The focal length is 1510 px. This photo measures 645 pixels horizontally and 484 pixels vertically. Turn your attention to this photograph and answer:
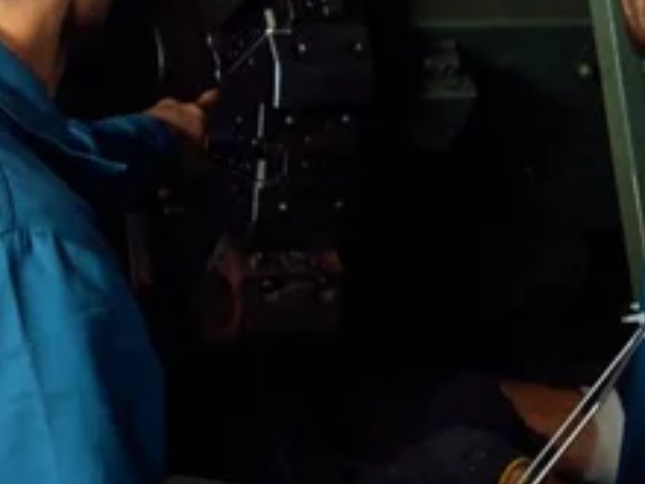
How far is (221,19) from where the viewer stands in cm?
186

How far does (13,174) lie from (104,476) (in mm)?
223

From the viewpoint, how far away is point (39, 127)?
3.92ft

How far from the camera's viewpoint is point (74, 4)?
1.25 m

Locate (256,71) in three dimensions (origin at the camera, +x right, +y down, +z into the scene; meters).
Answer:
(-0.08, -0.20, 1.80)

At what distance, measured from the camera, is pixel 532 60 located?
7.32 feet

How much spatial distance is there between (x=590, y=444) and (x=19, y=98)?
0.78 metres

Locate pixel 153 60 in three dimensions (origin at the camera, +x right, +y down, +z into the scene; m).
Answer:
(-0.25, -0.27, 2.22)

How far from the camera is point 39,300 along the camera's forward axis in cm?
105

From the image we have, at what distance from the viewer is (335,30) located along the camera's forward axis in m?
1.79

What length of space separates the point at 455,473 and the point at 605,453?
233 millimetres

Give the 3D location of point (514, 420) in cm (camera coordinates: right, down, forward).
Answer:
(24, 23, 195)

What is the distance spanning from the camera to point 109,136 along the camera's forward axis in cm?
167

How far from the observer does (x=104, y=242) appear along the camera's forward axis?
112cm

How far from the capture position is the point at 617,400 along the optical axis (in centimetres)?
167
